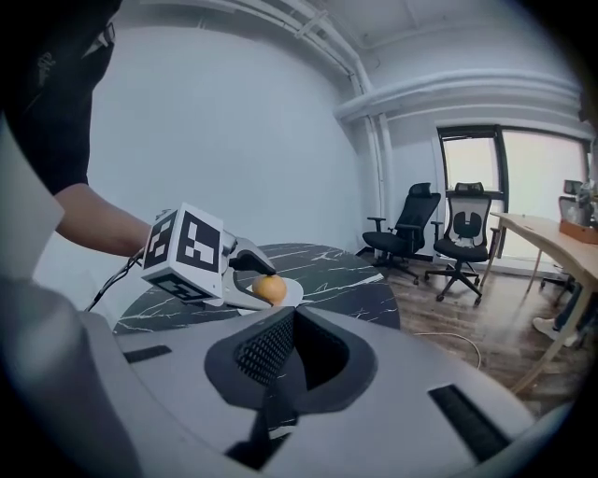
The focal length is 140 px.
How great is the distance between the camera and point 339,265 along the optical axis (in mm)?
426

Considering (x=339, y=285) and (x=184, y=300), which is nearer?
(x=184, y=300)

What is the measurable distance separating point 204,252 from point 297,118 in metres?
1.515

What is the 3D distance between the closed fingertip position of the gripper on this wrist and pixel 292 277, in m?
0.294

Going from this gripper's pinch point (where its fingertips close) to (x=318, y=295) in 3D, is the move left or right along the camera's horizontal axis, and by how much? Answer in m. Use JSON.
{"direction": "right", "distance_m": 0.050}

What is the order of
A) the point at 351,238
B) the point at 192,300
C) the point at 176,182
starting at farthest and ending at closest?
the point at 351,238, the point at 176,182, the point at 192,300

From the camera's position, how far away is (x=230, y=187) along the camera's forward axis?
0.835 metres

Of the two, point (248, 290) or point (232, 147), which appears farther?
point (232, 147)

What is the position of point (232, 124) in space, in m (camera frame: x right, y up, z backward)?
(-0.456, 0.776, -0.762)

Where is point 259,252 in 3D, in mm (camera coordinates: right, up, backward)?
(-71, -27, -250)

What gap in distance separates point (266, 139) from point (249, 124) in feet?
0.575

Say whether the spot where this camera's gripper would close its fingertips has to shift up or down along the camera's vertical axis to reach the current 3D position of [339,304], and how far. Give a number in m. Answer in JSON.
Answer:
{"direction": "down", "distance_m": 0.081}

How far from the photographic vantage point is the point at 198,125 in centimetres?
62.7

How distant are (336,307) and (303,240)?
105.9 centimetres

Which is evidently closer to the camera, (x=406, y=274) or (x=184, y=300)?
(x=184, y=300)

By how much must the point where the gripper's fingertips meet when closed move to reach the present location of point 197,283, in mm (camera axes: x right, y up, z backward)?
(-84, 11, -2)

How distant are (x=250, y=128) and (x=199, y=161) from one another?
1.484 feet

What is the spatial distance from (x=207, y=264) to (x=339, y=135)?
2.066m

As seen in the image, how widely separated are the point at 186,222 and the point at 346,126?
2.334m

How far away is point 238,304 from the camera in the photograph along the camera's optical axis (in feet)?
0.578

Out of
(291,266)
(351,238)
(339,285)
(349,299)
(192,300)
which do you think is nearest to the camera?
(192,300)

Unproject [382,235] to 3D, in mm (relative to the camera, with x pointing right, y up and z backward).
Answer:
(989, 20, -1518)

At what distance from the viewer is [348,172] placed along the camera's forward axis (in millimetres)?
1745

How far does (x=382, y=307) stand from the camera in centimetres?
22.7

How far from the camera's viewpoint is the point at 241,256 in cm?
21.7

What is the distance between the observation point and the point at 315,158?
1310 millimetres

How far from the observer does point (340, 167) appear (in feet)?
5.288
